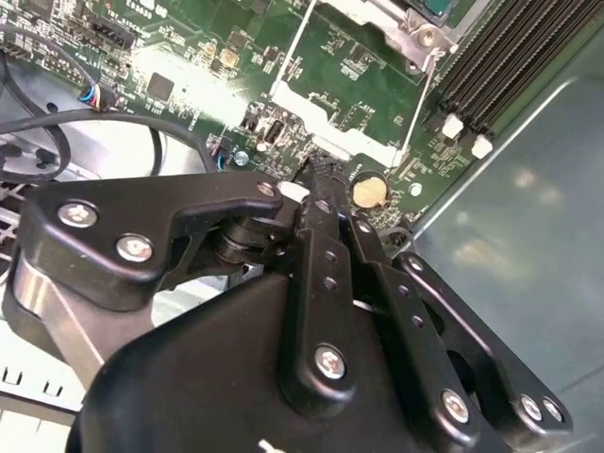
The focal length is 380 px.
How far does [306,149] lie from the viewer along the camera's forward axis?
201mm

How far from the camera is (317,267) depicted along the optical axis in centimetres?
9.0

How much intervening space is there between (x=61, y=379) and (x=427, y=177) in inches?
8.31

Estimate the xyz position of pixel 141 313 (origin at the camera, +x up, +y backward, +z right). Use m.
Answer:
(-0.017, -0.070, -0.030)

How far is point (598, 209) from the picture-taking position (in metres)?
0.140

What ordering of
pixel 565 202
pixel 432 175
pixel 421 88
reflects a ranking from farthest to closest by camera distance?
pixel 432 175 → pixel 421 88 → pixel 565 202

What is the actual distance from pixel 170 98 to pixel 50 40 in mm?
57

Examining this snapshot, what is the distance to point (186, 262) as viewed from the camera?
0.318 feet

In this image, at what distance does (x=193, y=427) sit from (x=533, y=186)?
178mm

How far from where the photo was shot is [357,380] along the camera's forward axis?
0.213 feet

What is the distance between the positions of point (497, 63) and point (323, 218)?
126 millimetres

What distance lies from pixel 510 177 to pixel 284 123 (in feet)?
0.386

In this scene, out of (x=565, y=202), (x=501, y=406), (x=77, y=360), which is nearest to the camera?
(x=77, y=360)

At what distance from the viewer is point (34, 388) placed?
0.175 m

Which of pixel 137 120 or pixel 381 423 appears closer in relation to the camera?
pixel 381 423

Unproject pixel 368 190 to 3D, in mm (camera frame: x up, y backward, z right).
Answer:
(19, -211, 38)

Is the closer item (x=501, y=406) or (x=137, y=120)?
(x=501, y=406)

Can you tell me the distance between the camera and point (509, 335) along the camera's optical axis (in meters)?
0.147

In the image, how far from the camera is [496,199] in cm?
18.9

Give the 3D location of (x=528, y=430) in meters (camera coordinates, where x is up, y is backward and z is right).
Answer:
(-0.045, -0.081, 0.050)

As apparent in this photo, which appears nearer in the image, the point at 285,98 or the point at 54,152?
the point at 285,98

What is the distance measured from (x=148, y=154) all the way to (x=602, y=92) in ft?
0.741

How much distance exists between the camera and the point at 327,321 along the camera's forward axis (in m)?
0.075
